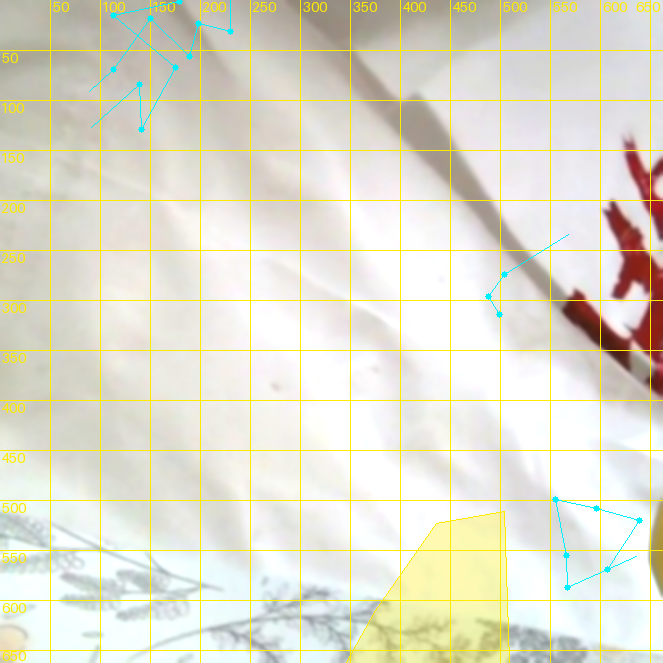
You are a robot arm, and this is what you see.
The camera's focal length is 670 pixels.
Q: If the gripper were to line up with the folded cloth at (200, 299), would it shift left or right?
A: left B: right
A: A
